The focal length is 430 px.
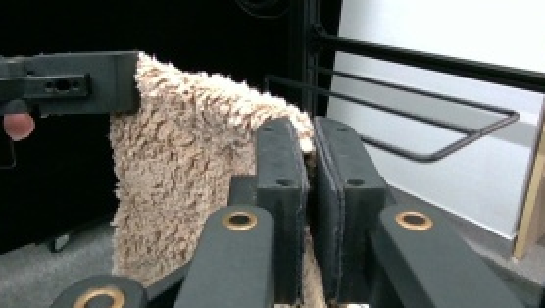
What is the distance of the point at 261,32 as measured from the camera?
1595 mm

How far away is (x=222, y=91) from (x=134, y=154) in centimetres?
5.4

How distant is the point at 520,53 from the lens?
1.25m

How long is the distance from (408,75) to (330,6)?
384 mm

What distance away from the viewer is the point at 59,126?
1339 millimetres

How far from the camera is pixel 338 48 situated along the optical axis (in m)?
1.39

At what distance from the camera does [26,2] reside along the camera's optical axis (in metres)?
1.09

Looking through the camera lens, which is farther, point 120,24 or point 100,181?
point 100,181

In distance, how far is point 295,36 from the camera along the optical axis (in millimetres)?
1468

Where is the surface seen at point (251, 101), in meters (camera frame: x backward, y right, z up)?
(-0.151, -0.007, 0.019)

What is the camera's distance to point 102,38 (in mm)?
1246

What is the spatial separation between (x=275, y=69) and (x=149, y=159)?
1557mm

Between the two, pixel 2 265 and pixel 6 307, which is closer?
pixel 6 307

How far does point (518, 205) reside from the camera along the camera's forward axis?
1.41m

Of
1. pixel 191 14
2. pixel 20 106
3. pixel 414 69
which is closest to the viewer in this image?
pixel 20 106

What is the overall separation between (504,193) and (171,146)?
1.50 meters

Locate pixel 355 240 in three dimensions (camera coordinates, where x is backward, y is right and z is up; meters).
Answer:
(-0.081, 0.016, -0.016)

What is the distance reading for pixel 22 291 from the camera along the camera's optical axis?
4.538 feet

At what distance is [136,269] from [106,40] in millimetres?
1200

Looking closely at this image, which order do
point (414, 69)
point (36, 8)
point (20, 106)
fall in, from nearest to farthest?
point (20, 106)
point (36, 8)
point (414, 69)

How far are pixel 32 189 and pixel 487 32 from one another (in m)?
1.51

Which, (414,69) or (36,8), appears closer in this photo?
(36,8)

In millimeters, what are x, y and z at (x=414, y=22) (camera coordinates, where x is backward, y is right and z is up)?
(-1464, 496, 459)
